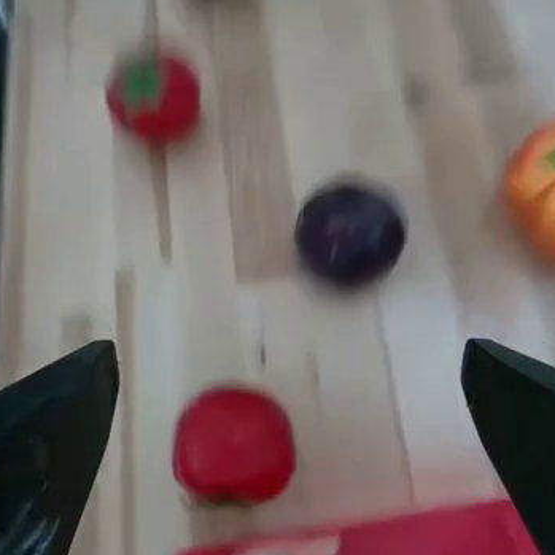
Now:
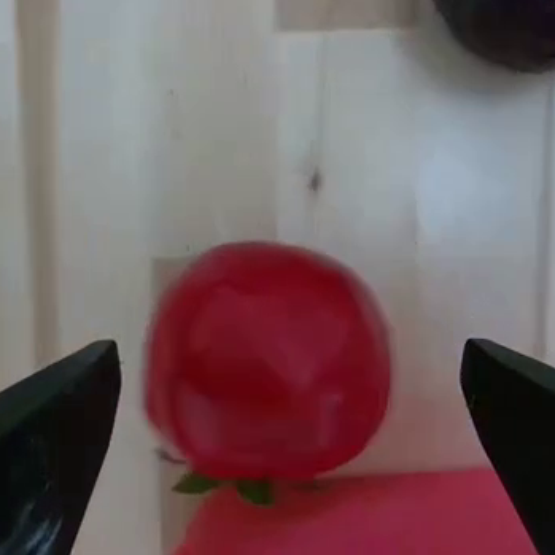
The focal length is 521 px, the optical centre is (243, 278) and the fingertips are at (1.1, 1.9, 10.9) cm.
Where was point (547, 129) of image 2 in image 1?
[378, 318]
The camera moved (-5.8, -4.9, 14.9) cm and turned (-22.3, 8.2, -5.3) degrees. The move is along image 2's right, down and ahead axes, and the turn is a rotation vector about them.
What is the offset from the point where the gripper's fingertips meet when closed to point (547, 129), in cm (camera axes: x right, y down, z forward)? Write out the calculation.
In image 1: (378, 318)
Lens distortion: small
With the camera's turn undone = (378, 318) rotated by (22.3, -8.2, 5.3) degrees = (309, 121)
Parallax in x = 309 − 547 = -238 px
Pixels from centre = 309 − 243 = 66 px
Depth = (focal length × move right − pixels from centre × move ahead) / parallax = (521 × (-5.8) − 66 × 14.9) / (-238) = (-3021.8 − 983.4) / (-238) = -4005.2 / (-238) = 16.8 cm
Right of the camera = (x − centre x) × depth / focal length = (547 − 243) × 16.8 / 521 = 9.8 cm
Down from the camera = (y − centre y) × depth / focal length = (129 − 278) × 16.8 / 521 = -4.8 cm
Offset = (right, down, depth) − fingertips = (9.8, -4.8, 16.8) − (1.1, 1.9, 10.9) = (8.7, -6.7, 5.9) cm
Would closing now pinch that exact spot? no
